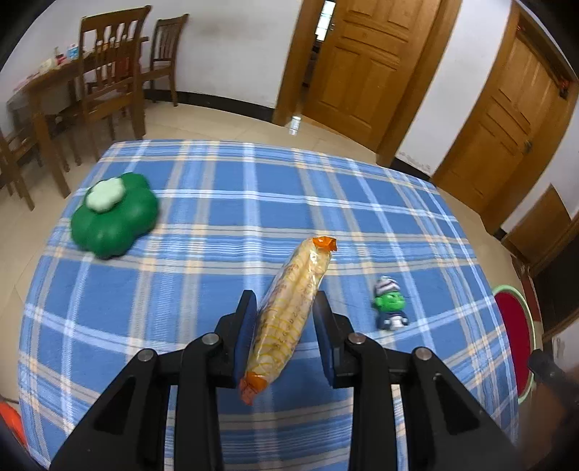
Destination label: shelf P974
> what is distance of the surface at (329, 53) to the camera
134.6cm
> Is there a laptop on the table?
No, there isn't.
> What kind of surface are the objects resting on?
A table with a checked cloth
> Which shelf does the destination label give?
Shelf P974
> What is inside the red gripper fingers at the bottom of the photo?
The gripper fingers are black, not red, and a pale tan object with orange ends is between them.
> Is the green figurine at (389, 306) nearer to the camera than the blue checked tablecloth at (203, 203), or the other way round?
The green figurine
